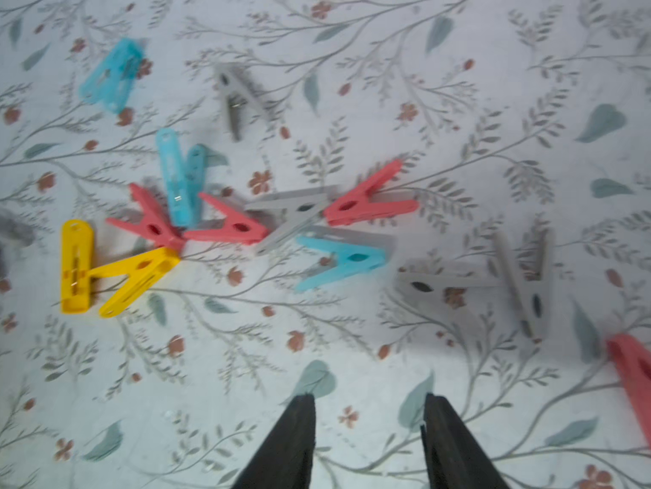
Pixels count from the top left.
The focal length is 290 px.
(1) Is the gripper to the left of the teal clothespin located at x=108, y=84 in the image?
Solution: no
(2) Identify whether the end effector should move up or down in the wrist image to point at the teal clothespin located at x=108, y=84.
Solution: up
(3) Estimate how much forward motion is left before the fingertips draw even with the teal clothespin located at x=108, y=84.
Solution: 7.2 inches
